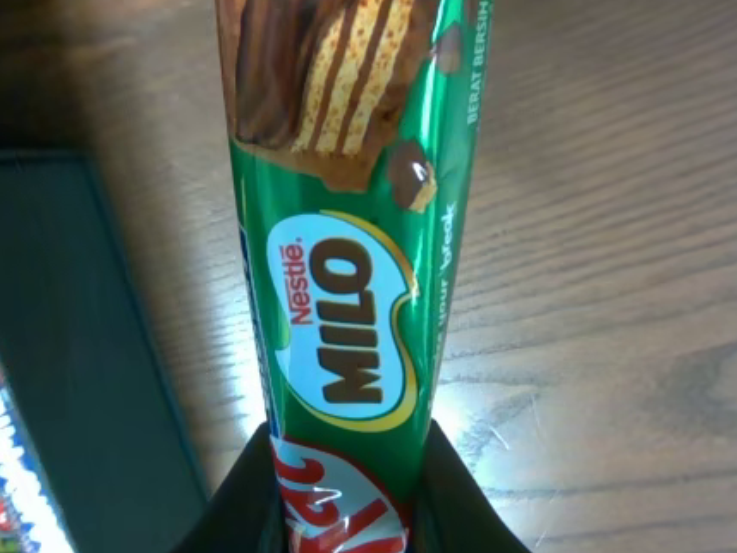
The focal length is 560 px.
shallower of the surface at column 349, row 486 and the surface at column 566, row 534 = the surface at column 349, row 486
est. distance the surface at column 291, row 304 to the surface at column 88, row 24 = 202 mm
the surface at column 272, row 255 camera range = 61 mm
